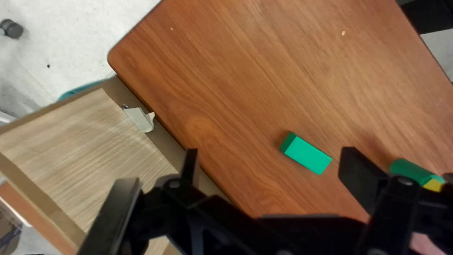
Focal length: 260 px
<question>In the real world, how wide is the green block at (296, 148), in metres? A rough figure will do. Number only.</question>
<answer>0.03</answer>
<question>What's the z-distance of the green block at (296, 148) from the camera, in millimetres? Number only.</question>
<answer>365</answer>
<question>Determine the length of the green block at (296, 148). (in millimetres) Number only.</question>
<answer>69</answer>
